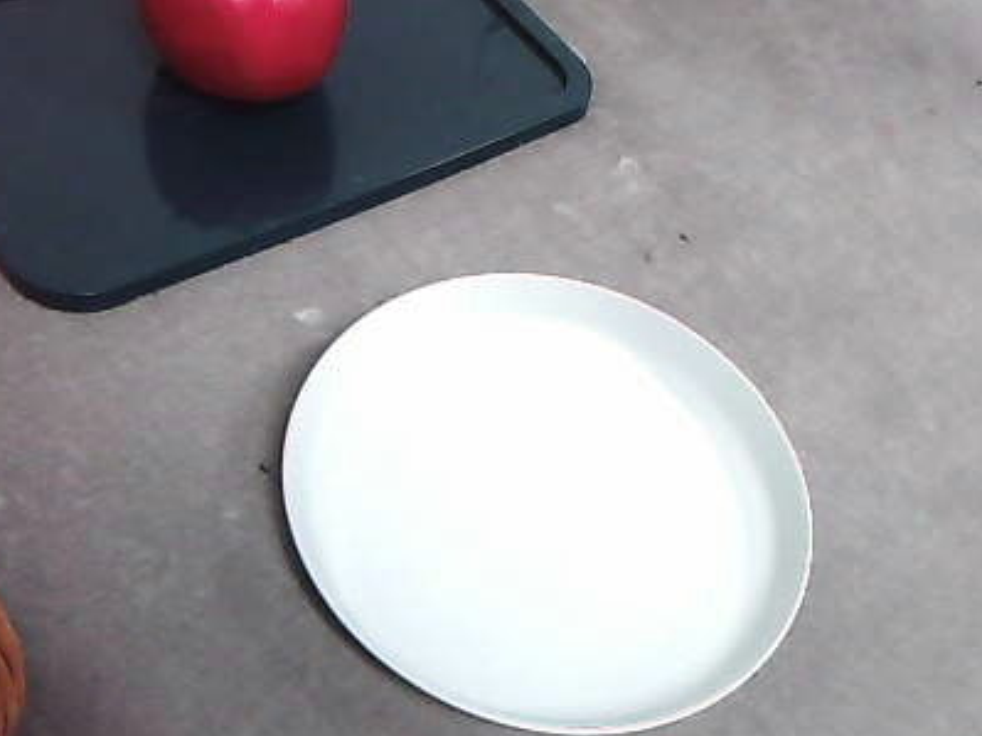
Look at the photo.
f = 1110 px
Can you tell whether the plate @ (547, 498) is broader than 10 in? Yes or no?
No.
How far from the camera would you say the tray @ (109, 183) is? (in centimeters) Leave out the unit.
41.3
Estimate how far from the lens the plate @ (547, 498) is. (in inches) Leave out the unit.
15.9
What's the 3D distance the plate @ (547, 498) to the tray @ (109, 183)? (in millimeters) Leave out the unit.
199
